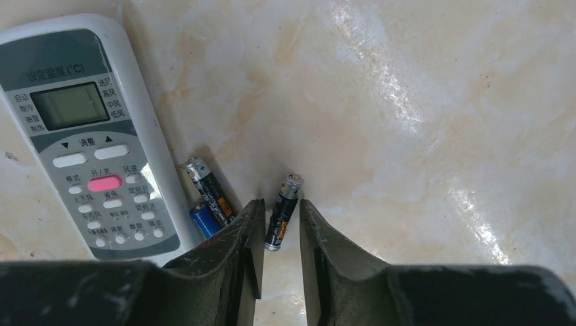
Fingertips to the thin dark battery at (286, 200), what's the distance? Tell me briefly.

That's about 0.6 centimetres.

